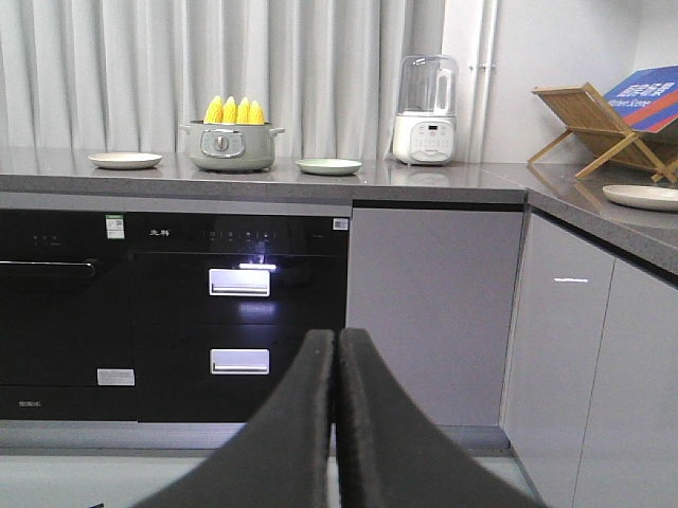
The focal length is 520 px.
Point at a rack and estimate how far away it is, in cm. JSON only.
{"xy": [585, 111], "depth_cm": 161.8}
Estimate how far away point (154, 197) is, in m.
1.36
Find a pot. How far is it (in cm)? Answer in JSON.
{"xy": [219, 147], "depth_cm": 142.0}
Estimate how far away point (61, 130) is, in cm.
193.2
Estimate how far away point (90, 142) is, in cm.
194.2
